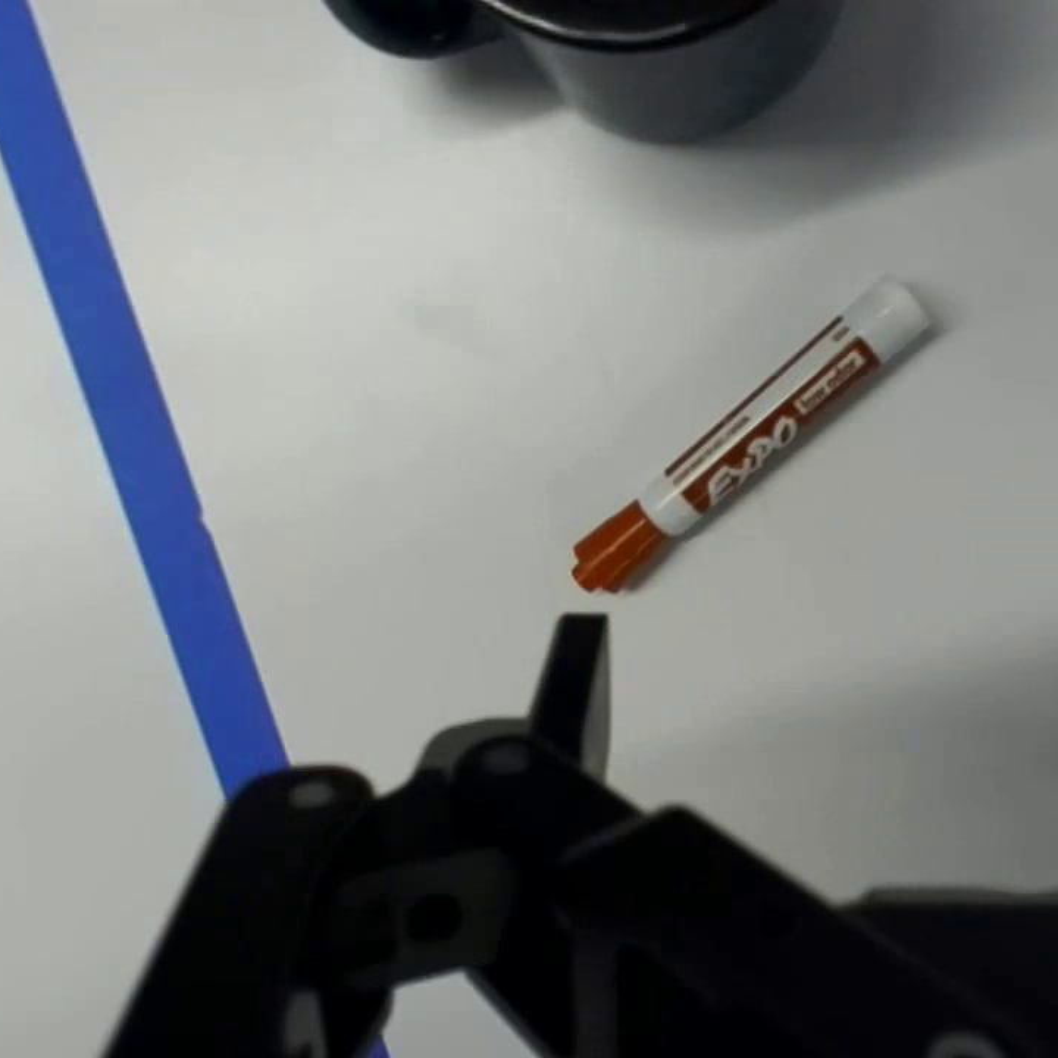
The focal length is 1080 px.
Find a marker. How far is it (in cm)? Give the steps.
Position in the image: (864, 340)
Edge pixels: (577, 582), (914, 298)
Size in pixels = sqrt((914 - 577)^2 + (582 - 298)^2) = 441 px
Actual size ≈ 11.9 cm
Depth = focal length * actual size / size in pixels = 1080 * 11.9 / 441 = 29.1 cm
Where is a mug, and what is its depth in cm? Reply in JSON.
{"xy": [667, 68], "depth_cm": 22.7}
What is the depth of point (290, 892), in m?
0.093
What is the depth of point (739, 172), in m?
0.299
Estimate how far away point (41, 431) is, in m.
0.323
